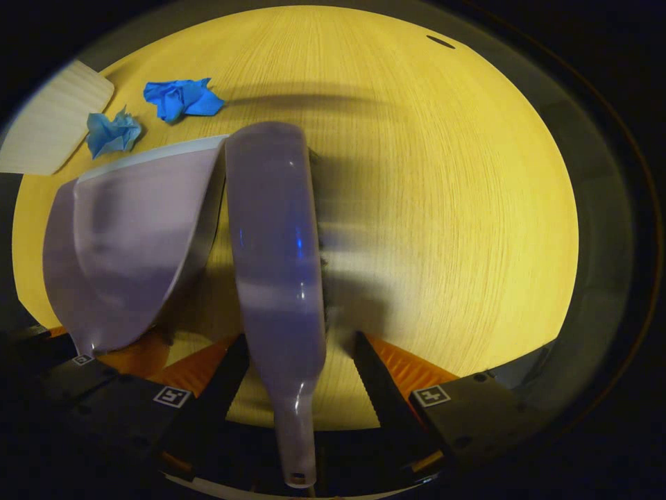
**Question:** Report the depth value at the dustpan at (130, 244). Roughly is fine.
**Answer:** Approximately 12 cm.

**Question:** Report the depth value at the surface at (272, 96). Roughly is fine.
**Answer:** Approximately 13 cm.

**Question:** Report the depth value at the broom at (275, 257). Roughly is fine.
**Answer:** Approximately 9 cm.

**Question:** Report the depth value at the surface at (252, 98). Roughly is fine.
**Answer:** Approximately 13 cm.

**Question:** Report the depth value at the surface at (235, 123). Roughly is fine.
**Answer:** Approximately 13 cm.

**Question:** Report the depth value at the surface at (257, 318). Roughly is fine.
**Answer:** Approximately 9 cm.

